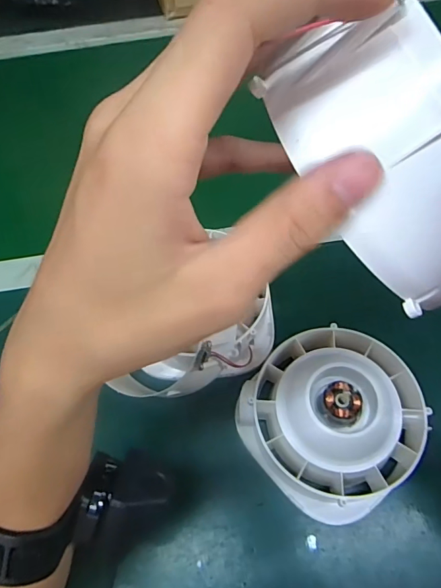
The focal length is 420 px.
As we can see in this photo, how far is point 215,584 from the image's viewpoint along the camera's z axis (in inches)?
12.33

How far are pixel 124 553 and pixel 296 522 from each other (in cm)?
13.5

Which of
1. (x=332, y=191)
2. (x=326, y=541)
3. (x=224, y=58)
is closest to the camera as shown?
(x=224, y=58)

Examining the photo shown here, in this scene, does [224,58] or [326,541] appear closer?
[224,58]

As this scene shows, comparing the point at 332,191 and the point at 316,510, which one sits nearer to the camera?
the point at 332,191

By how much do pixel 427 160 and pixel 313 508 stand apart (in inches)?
11.70

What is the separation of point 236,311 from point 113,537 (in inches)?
11.40

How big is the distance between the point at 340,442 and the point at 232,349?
0.353 ft

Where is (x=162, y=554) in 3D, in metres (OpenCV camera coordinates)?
(-0.044, 0.200, 0.326)

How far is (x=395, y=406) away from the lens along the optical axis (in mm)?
322

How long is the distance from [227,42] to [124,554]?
1.169ft

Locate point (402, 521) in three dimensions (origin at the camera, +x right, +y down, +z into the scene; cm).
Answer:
(14.0, 17.5, 32.6)

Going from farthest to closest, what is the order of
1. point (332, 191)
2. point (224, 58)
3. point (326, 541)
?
point (326, 541)
point (332, 191)
point (224, 58)

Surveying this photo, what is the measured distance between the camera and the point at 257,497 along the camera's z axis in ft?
1.110

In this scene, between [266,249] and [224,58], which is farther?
[266,249]

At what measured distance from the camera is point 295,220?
4.72 inches

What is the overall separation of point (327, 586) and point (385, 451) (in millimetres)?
108

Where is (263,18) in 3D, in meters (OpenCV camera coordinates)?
(0.010, -0.065, 0.099)

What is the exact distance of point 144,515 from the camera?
13.36 inches

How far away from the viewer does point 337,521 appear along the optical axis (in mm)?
327

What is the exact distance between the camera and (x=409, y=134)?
0.394ft

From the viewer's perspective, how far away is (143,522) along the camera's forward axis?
337mm

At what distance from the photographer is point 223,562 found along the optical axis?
1.050 feet
